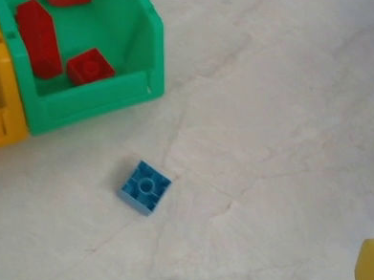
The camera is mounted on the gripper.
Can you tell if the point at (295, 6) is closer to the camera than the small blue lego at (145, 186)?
no
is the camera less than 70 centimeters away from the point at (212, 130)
yes
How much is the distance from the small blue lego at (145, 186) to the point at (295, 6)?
33.1 centimeters
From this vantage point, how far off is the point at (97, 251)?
29.7 centimeters
